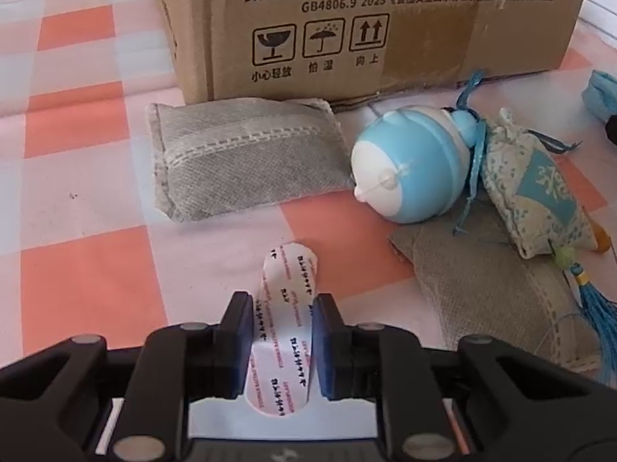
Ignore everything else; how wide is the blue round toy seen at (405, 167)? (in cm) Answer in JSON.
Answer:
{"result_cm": 4.7}
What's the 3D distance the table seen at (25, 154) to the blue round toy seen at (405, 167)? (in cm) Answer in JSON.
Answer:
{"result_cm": 17.6}
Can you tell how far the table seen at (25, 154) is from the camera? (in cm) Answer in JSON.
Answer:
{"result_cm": 21.8}
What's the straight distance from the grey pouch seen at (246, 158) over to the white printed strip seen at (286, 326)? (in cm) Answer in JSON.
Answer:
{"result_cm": 7.3}
